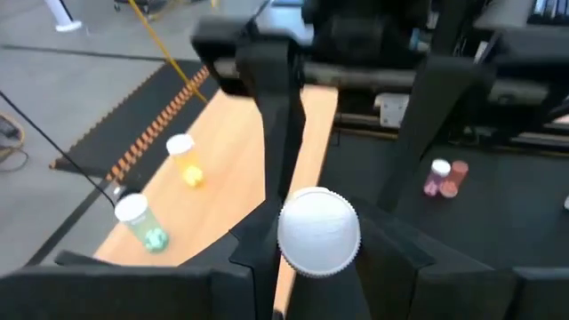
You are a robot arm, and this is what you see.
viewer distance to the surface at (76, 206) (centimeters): 159.2
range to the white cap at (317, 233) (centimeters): 8.3
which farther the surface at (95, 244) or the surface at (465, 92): surface at (95, 244)
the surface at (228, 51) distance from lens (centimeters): 15.8
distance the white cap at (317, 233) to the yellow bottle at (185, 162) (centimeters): 25.5
